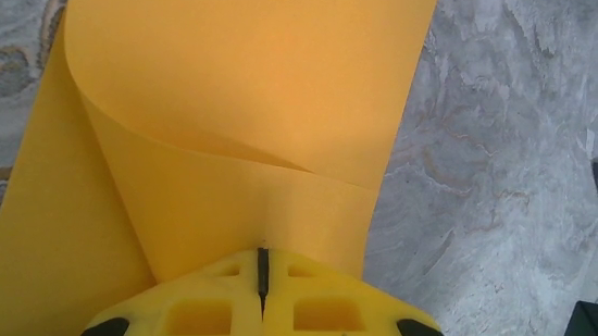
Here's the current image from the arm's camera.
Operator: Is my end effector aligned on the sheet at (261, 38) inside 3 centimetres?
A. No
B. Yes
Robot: A.
